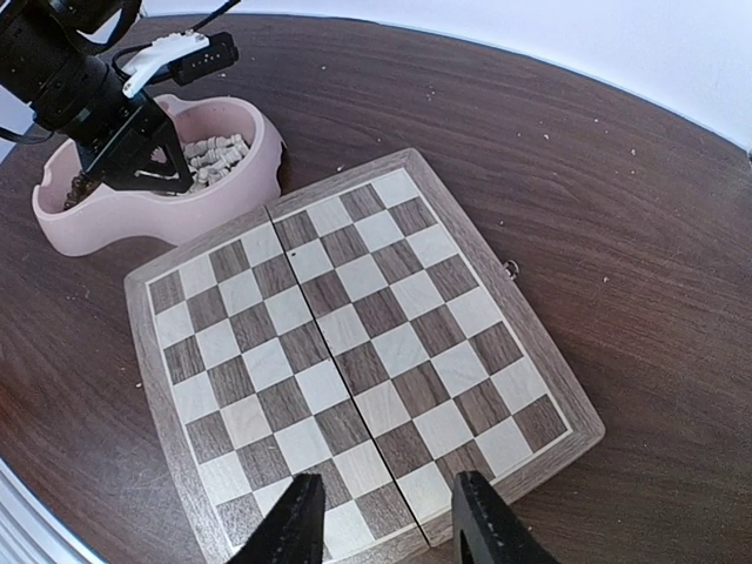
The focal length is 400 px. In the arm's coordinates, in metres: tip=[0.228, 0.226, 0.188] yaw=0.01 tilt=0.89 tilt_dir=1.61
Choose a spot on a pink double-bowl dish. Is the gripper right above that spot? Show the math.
Pink double-bowl dish: pixel (111, 216)
Where the gripper would land: (397, 479)
Gap right in the image ≈ -0.267 m
Gap up in the image ≈ 0.208 m
Image right, in the arm's axes = (cos(yaw), sin(yaw)) = (cos(0.01), sin(0.01)) = (1.000, 0.010)
Image up, in the arm's axes = (-sin(yaw), cos(yaw)) = (-0.010, 1.000)
Move = gap right * image right + gap up * image up = -0.267 * (1.000, 0.010) + 0.208 * (-0.010, 1.000) = (-0.269, 0.205) m
Goal = tip + move = (0.228, 0.226) + (-0.269, 0.205) = (-0.041, 0.431) m
Distance to move = sqrt((-0.269)^2 + 0.205^2) = 0.338 m
Lined up (within 0.02 m)? 0.338 >= 0.02, so no
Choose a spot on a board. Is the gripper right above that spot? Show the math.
Board: pixel (343, 335)
Where the gripper would land: (397, 479)
Gap right in the image ≈ -0.035 m
Gap up in the image ≈ 0.097 m
Image right, in the arm's axes = (cos(yaw), sin(yaw)) = (cos(0.01), sin(0.01)) = (1.000, 0.010)
Image up, in the arm's axes = (-sin(yaw), cos(yaw)) = (-0.010, 1.000)
Move = gap right * image right + gap up * image up = -0.035 * (1.000, 0.010) + 0.097 * (-0.010, 1.000) = (-0.036, 0.097) m
Goal = tip + move = (0.228, 0.226) + (-0.036, 0.097) = (0.192, 0.323) m
Distance to move = sqrt((-0.036)^2 + 0.097^2) = 0.103 m
Lined up (within 0.02 m)? 0.103 >= 0.02, so no
